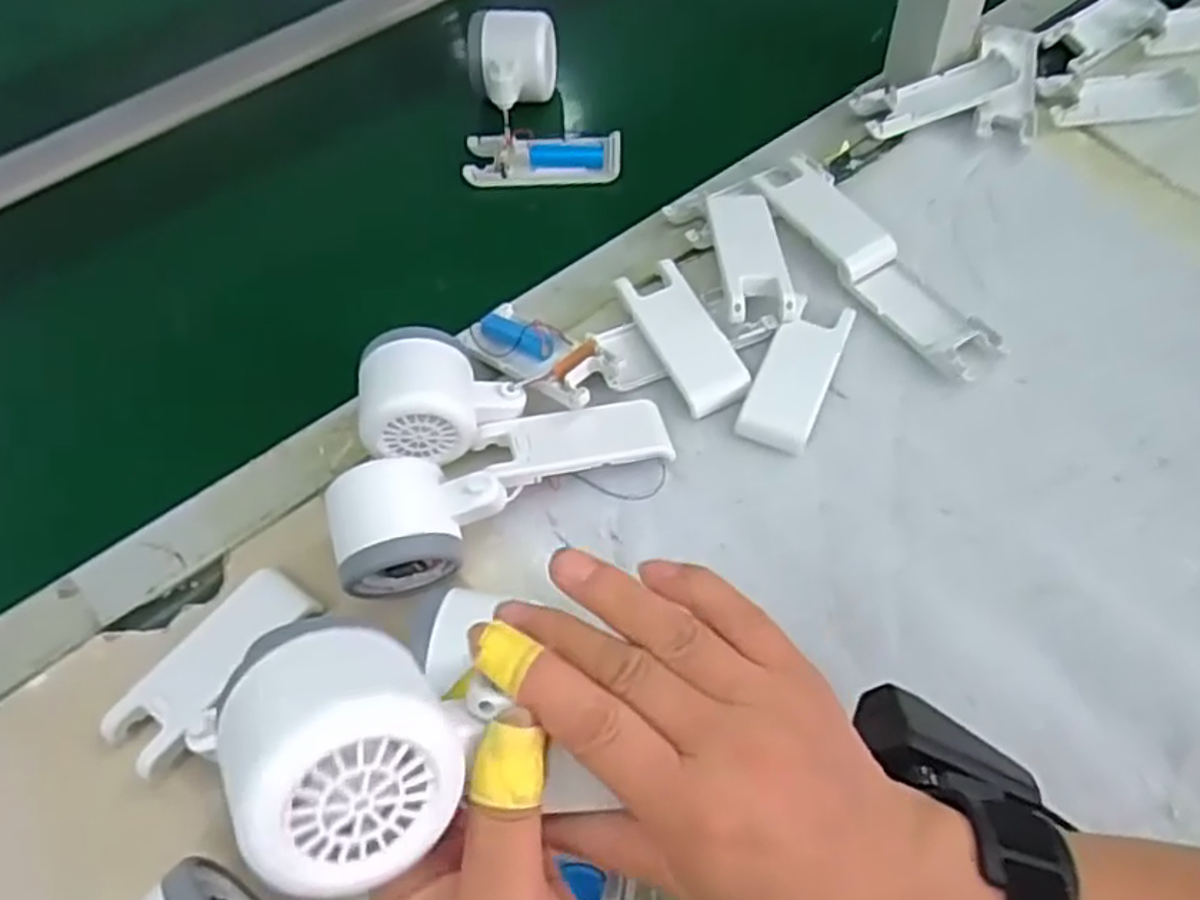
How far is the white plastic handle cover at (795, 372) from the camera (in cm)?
49.5
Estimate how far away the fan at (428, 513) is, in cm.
45.3
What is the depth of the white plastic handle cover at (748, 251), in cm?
52.6
